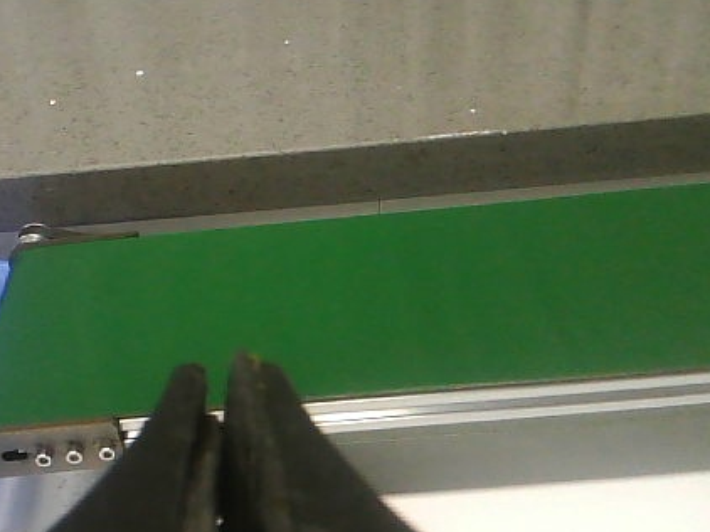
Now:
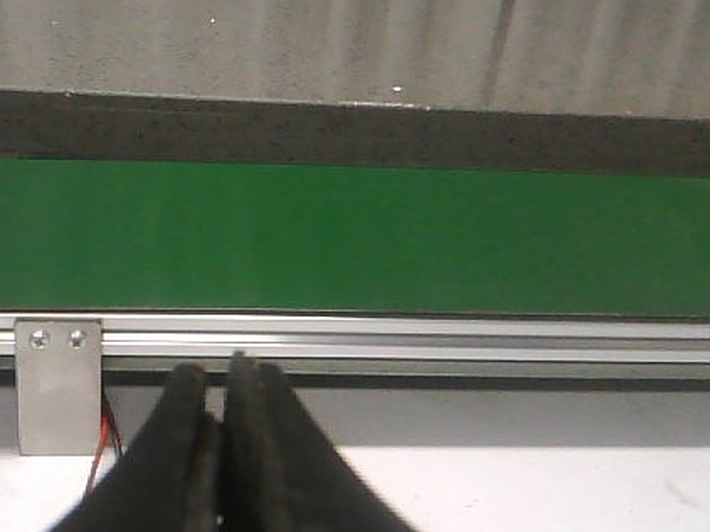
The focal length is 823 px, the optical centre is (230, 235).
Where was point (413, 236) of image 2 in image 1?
[495, 289]
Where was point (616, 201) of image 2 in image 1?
[702, 217]
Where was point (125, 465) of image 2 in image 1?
on the gripper
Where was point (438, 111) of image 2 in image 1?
[515, 134]
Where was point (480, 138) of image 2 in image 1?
[561, 153]
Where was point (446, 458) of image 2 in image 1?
[543, 499]
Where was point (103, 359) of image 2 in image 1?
hidden
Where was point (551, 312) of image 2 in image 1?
[631, 368]
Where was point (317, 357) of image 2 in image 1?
[412, 427]
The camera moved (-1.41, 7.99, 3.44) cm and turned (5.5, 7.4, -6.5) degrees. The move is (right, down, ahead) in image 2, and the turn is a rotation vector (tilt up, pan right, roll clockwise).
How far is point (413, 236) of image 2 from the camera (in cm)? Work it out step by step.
Same point in image 1: (495, 289)
Lens distortion: small
With the camera's turn undone = (495, 289) rotated by (-5.5, -7.4, 6.5) degrees = (372, 389)
Parallax in y = 389 - 236 = 153 px
Pixels from centre = 389 - 235 = 154 px
Depth = (focal length * move down - pixels from centre * move ahead) / parallax = (823 * 7.99 - 154 * 3.44) / 153 = (6575.77 - 529.76) / 153 = 6046.01 / 153 = 39.5 cm
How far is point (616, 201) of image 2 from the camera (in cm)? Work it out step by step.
Same point in image 1: (702, 217)
Lens distortion: small
With the camera's turn undone = (702, 217) rotated by (-5.5, -7.4, 6.5) degrees = (567, 340)
Parallax in y = 340 - 201 = 139 px
Pixels from centre = 340 - 235 = 105 px
Depth = (focal length * move down - pixels from centre * move ahead) / parallax = (823 * 7.99 - 105 * 3.44) / 139 = (6575.77 - 361.2) / 139 = 6214.57 / 139 = 44.7 cm
